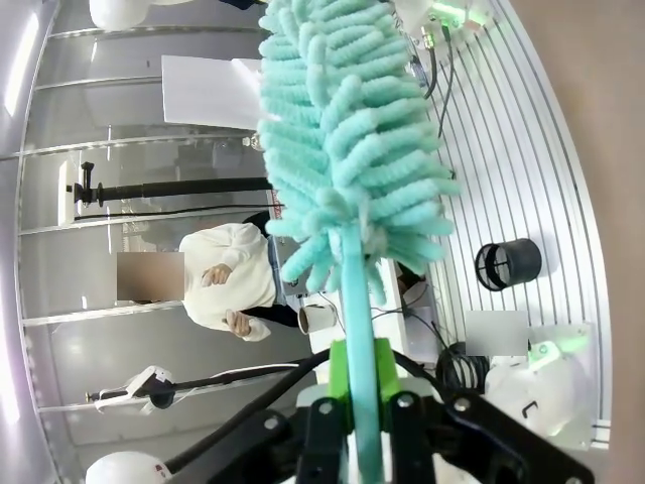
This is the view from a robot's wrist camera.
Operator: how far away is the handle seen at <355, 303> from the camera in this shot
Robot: Approximately 12.7 cm.
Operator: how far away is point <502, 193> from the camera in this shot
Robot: Approximately 52.7 cm.
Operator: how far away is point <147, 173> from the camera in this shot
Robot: Approximately 234.2 cm.
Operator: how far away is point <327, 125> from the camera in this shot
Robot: Approximately 14.1 cm.
